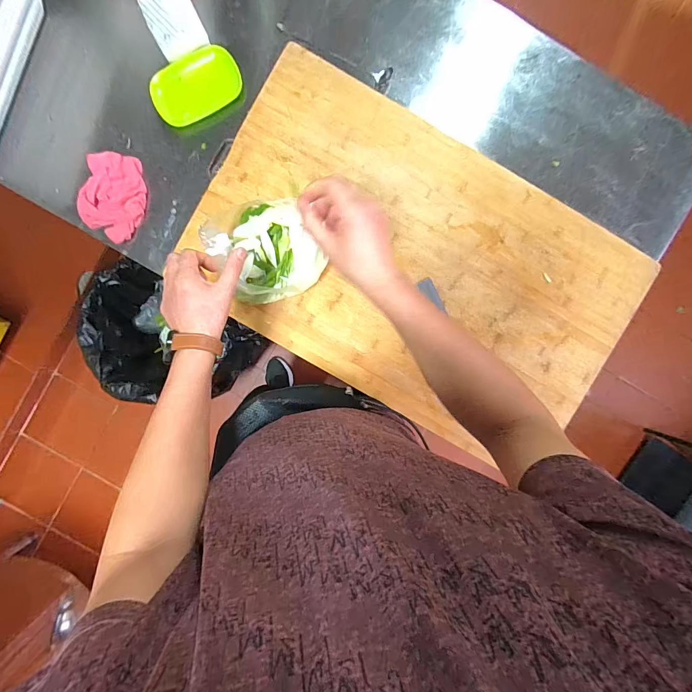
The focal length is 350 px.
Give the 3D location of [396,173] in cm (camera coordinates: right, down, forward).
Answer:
(9.9, -33.7, 68.9)

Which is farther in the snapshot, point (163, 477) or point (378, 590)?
point (163, 477)

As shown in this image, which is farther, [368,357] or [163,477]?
[368,357]

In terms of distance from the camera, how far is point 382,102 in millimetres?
688

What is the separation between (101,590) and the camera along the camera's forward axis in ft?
1.02

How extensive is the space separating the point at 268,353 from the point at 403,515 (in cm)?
127.0

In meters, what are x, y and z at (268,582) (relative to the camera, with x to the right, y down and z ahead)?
(-0.057, 0.174, 0.259)

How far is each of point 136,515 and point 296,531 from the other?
184 millimetres

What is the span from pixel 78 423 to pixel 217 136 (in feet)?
5.13

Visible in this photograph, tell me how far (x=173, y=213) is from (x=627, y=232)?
932mm

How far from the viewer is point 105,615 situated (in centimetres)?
26.8

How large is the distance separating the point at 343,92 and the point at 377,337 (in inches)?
18.86

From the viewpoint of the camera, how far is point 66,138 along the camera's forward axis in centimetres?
76.4

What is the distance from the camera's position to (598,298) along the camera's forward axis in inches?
27.94

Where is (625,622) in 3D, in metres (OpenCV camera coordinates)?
(0.152, 0.150, 0.192)

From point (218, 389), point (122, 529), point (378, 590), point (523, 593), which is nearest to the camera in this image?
point (523, 593)

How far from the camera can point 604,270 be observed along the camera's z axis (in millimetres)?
709

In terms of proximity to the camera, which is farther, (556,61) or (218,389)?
(218,389)

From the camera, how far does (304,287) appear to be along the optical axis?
0.65m

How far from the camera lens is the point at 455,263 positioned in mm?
695

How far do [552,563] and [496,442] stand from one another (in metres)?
0.20

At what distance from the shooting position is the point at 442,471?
0.34m

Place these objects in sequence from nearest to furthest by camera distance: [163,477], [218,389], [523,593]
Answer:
[523,593] → [163,477] → [218,389]
